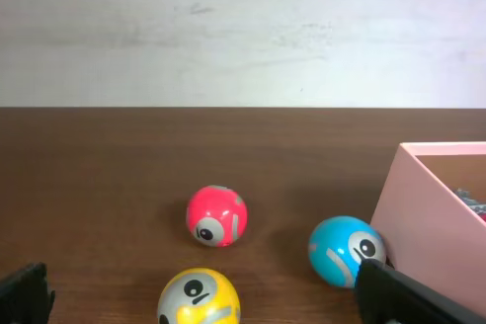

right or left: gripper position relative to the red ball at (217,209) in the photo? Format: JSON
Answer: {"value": "left"}
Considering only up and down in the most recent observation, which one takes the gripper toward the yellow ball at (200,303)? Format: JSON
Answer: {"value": "down"}
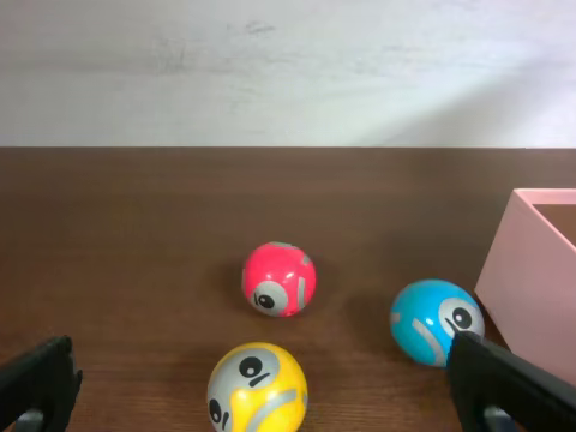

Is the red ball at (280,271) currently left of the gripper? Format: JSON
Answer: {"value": false}
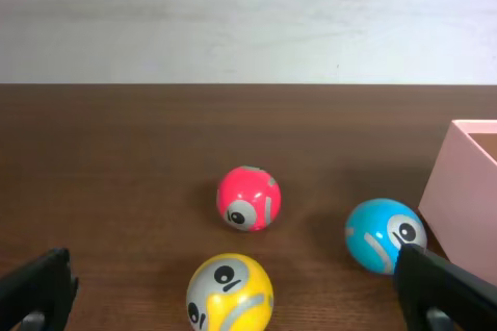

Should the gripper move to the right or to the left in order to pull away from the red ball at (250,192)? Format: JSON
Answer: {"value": "left"}
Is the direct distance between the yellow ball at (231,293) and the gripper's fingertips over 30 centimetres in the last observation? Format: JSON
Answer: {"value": false}
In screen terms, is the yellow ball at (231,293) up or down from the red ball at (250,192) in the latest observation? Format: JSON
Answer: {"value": "down"}
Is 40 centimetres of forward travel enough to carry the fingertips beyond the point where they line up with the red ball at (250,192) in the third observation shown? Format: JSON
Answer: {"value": true}
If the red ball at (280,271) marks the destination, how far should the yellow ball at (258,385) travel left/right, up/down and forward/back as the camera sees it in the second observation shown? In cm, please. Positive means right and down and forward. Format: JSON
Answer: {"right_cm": 1.4, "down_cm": -4.7, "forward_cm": 8.8}
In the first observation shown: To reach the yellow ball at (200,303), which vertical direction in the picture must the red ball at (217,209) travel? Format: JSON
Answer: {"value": "down"}
